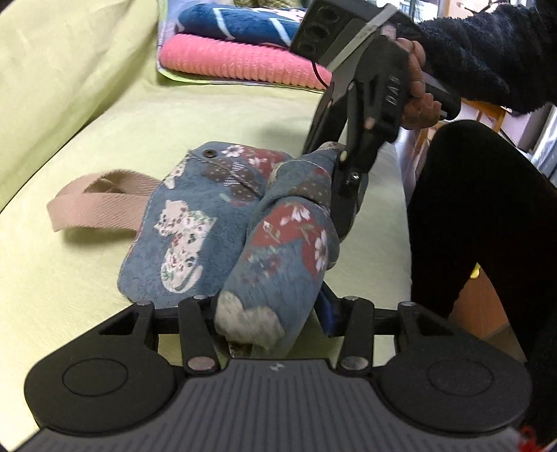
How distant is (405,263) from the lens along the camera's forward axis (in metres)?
0.220

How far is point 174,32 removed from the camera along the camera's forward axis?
468 millimetres

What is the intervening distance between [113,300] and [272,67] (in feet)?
1.647

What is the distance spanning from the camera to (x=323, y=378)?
5.5cm

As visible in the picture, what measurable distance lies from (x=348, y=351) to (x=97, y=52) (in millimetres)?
587

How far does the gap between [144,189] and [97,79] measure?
37.7 cm

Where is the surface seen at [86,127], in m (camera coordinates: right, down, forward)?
(-0.388, -0.210, 0.384)

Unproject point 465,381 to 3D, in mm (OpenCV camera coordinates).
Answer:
(44, 36, 44)

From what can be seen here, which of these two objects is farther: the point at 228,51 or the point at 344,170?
the point at 228,51

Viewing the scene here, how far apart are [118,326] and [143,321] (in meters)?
0.010

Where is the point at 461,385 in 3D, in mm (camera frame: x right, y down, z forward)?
(42, 36, 43)

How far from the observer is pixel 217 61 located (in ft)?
1.562

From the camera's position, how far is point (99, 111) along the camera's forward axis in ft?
1.349

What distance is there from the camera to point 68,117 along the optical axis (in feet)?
1.061

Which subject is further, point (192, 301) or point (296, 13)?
point (296, 13)

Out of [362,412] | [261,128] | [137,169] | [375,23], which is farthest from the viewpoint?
[261,128]

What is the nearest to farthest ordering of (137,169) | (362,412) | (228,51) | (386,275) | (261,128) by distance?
(362,412)
(386,275)
(137,169)
(261,128)
(228,51)

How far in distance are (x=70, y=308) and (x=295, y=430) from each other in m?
0.220

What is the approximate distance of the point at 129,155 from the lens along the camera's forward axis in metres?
0.309

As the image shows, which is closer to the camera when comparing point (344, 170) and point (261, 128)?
point (344, 170)

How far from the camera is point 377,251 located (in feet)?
0.732

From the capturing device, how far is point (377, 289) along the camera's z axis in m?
0.198

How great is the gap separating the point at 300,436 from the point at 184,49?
0.668m
